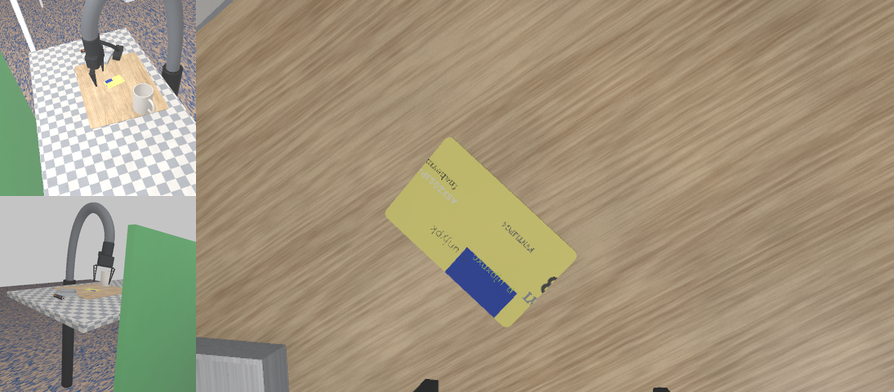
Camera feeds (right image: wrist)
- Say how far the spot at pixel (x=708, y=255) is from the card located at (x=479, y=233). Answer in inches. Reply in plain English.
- Roughly 4.3 inches in a straight line.
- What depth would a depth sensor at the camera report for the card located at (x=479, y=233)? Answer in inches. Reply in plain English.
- That's 8.2 inches.
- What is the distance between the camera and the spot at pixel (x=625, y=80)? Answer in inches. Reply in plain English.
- The depth is 7.5 inches.
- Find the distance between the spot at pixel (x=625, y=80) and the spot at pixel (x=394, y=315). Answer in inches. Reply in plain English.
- Best guess: 6.6 inches.
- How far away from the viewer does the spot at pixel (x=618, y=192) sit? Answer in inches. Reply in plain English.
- Looks like 7.8 inches.
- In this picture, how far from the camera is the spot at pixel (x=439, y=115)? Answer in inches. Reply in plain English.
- It's roughly 8.1 inches from the lens.
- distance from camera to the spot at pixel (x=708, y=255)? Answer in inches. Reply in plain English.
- It's about 7.7 inches away.
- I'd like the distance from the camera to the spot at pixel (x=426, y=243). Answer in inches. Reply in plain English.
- 8.4 inches or so.
